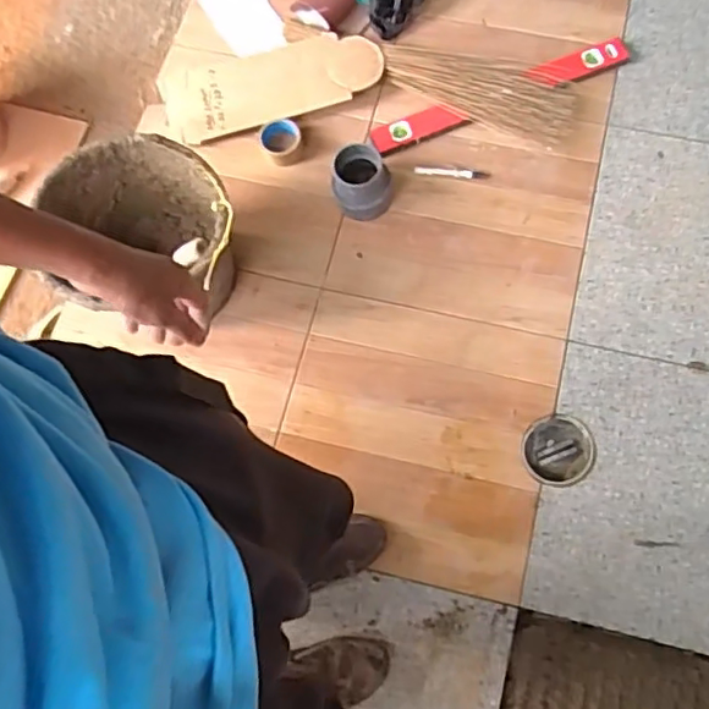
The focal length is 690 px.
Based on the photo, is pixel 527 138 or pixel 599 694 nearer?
pixel 599 694

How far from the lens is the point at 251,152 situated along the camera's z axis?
4.764ft

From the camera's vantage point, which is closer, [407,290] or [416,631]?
[416,631]

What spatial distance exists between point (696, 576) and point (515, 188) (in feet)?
2.63

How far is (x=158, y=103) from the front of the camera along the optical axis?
1474 mm

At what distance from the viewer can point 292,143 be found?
1.44 metres

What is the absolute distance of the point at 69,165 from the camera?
1.19m

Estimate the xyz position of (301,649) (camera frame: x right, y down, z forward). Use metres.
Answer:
(-0.085, 0.483, 1.149)

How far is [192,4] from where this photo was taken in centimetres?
159.0

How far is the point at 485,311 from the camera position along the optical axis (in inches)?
51.65

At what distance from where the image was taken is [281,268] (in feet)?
4.52

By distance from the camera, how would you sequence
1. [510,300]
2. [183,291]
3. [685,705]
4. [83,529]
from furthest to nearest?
1. [510,300]
2. [685,705]
3. [183,291]
4. [83,529]

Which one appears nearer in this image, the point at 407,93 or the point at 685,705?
the point at 685,705

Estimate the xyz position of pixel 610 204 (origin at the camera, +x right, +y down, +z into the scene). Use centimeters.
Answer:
(52.3, -30.6, 135.5)

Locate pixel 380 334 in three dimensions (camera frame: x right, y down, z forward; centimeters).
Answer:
(5.2, -4.0, 132.4)

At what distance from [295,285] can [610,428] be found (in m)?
0.66

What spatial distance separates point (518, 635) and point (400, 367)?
1.680ft

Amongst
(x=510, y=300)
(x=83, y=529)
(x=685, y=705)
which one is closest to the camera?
(x=83, y=529)

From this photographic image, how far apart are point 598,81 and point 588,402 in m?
0.70

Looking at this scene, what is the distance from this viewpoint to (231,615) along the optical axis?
1.238 ft

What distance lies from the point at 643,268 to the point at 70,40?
1370 millimetres

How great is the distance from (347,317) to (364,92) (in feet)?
1.63

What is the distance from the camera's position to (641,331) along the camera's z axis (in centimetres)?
127.8
